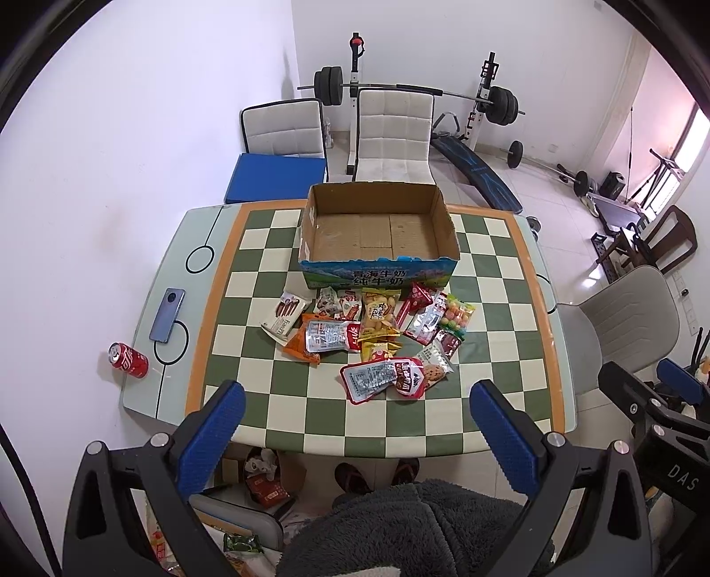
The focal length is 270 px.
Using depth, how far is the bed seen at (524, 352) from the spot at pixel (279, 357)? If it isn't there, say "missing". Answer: missing
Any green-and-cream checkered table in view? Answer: yes
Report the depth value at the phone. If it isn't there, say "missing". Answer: 23.7 in
